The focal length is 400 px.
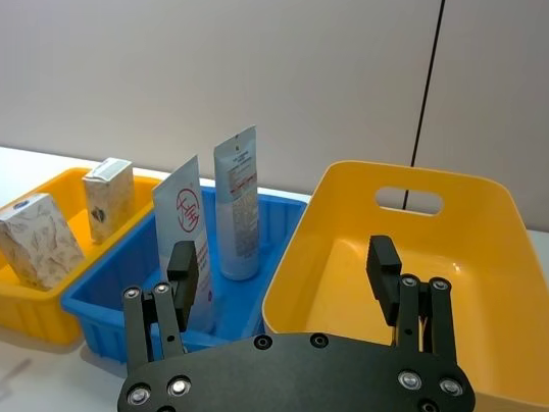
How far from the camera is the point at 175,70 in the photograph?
594 millimetres

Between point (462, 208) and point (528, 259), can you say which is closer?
point (528, 259)

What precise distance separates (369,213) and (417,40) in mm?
209

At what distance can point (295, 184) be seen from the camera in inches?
24.95

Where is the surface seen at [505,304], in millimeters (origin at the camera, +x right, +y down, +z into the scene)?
(186, 79, 324)

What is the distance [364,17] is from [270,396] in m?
0.47

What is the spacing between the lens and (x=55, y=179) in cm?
53.8

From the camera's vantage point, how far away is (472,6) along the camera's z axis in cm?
42.8

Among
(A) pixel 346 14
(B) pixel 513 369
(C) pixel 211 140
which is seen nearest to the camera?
(B) pixel 513 369

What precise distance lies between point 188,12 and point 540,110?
17.83 inches

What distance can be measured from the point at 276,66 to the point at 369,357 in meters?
0.49

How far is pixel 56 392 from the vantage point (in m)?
0.34

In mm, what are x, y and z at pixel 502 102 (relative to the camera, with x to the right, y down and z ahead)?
(261, -119, 459)

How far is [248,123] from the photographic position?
0.60 metres

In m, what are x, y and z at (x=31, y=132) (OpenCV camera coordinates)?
(-0.468, -0.142, 0.754)

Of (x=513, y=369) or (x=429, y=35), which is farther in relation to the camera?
(x=429, y=35)

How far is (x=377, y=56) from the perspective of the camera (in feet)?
1.60

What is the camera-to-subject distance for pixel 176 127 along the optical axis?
25.68 inches

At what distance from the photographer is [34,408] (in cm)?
33.3

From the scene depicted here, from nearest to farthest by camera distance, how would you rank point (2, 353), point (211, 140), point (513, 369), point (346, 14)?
point (513, 369) → point (2, 353) → point (346, 14) → point (211, 140)

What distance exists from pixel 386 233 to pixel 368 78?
0.20 meters

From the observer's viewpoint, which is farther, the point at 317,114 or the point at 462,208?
the point at 317,114

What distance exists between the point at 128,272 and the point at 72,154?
433mm
